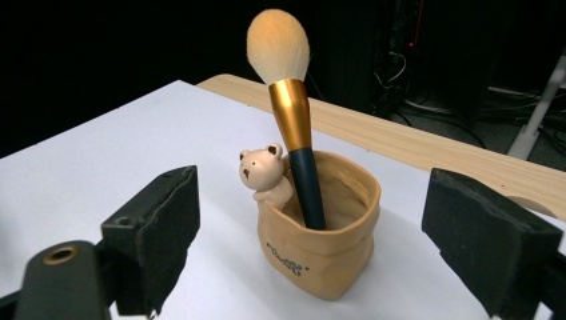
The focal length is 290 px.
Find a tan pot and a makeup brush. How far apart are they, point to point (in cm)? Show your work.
Tan pot: pixel (321, 258), depth ≈ 16.8 cm
Makeup brush: pixel (278, 43), depth ≈ 18.6 cm
Offset in the image plane ≈ 13.4 cm
Depth offset = 18.6 − 16.8 = 1.8 cm
Distance = √(offset in the image plane² + depth offset²) = √(13.4² + 1.8²) = 13.5 cm
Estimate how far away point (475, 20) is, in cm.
116.0
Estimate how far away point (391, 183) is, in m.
0.281
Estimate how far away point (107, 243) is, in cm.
6.1
